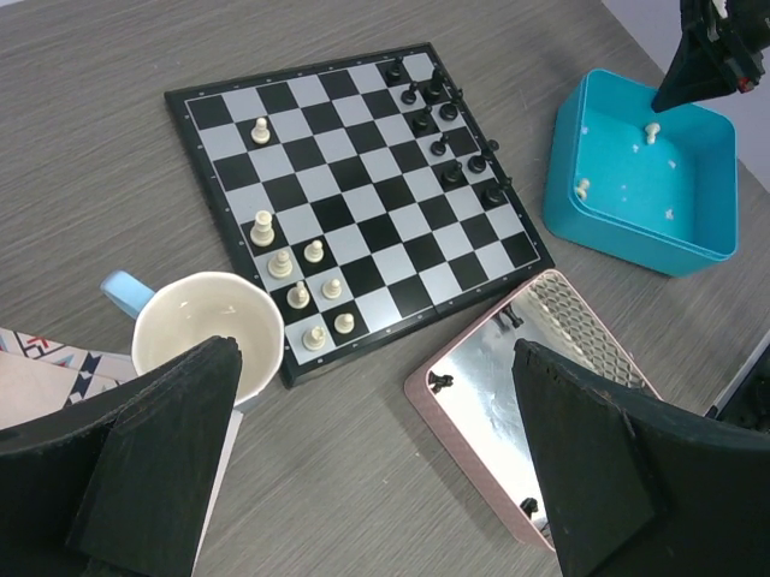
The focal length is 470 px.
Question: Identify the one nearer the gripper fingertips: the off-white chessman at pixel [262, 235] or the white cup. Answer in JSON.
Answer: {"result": "white cup"}

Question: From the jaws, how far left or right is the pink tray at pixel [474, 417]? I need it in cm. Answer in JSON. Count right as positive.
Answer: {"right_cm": 8.1}

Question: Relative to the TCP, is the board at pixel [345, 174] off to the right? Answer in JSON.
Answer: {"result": false}

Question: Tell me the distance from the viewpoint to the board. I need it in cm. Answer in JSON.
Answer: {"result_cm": 43.4}

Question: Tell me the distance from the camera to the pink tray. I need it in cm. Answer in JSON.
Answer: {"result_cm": 41.0}

